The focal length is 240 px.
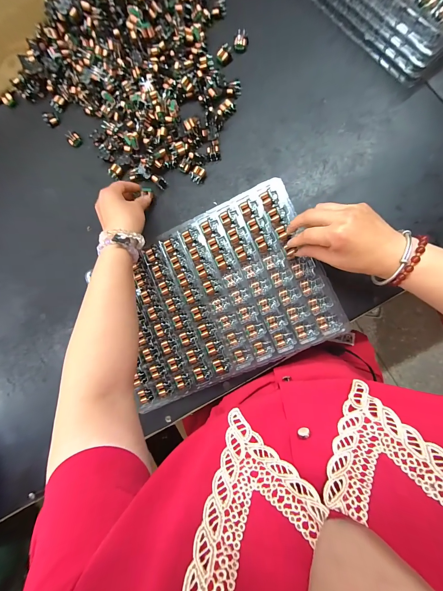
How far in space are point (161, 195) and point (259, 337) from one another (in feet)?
0.917

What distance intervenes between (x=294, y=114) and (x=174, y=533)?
50.7 cm

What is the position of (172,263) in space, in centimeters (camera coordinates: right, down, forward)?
(-7.4, -4.9, 36.9)

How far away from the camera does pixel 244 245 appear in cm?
35.2

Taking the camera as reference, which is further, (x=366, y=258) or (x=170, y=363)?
(x=170, y=363)

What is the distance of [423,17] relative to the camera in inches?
11.67

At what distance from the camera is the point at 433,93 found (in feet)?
1.119

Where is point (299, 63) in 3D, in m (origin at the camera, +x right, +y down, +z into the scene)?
(0.121, -0.357, 0.373)

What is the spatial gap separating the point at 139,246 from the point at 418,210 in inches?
15.88

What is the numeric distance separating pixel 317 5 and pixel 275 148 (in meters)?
0.227

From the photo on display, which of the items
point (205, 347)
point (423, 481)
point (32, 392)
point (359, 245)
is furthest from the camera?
point (32, 392)

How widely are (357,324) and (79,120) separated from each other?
110.0cm

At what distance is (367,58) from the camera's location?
1.194 feet

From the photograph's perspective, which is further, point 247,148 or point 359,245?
point 247,148

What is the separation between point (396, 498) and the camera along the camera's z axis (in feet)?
0.537

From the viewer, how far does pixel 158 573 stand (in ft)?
0.469

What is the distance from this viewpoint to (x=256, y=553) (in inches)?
5.99

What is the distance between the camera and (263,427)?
0.226 m

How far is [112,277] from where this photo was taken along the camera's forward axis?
29.1 cm

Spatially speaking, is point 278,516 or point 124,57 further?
point 124,57

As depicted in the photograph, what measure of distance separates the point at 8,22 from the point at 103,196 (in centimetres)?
37.2

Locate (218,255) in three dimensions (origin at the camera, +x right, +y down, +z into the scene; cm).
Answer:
(-0.4, -5.9, 35.9)

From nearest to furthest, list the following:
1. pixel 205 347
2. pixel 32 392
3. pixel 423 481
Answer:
pixel 423 481 < pixel 205 347 < pixel 32 392
